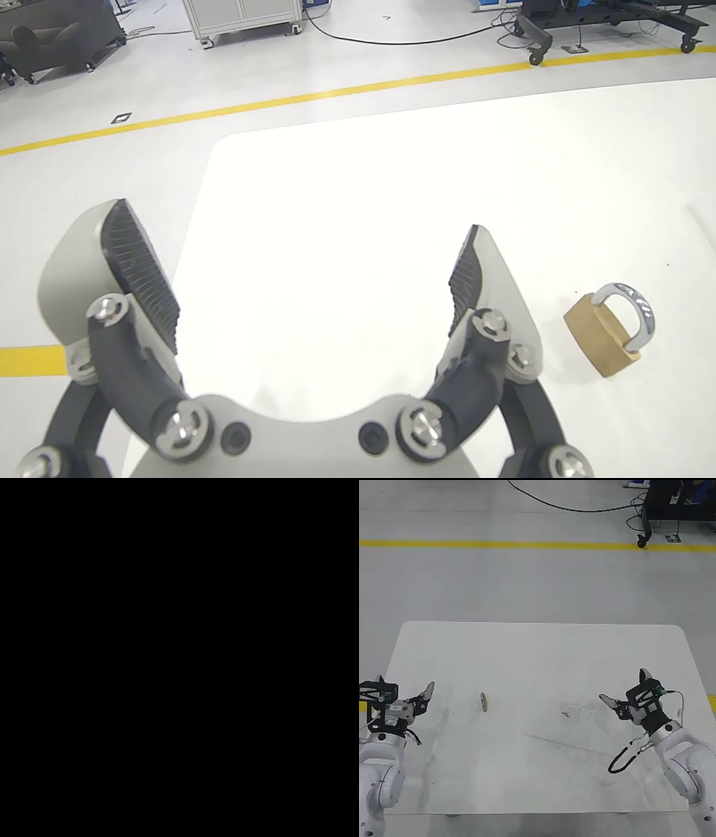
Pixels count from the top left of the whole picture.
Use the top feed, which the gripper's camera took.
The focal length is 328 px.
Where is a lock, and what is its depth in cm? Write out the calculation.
Location: (605, 333)
Opposite edges: (592, 293), (636, 359)
Span in pixels = sqrt((636 - 592)**2 + (359 - 293)**2) = 79 px
Physical span ~ 4.4 cm
Depth = focal length * physical span / span in pixels = 328 * 4.4 / 79 = 18.3 cm
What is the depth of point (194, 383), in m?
0.233
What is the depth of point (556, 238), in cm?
27.1
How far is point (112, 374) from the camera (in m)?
0.066
